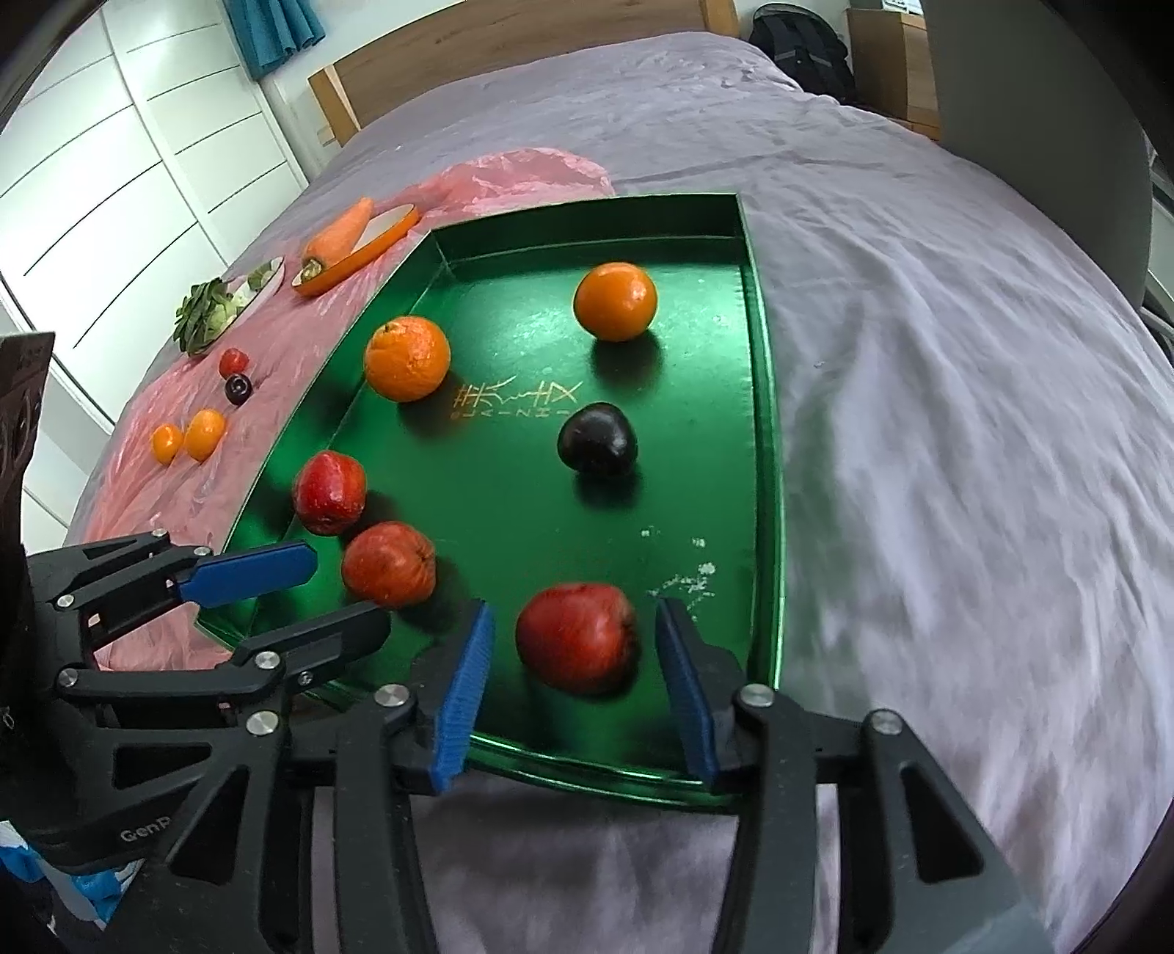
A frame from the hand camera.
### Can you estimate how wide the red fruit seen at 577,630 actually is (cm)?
Probably around 3.4 cm.

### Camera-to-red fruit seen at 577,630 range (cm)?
Looks like 11.6 cm.

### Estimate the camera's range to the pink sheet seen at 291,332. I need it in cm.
About 33.1 cm.

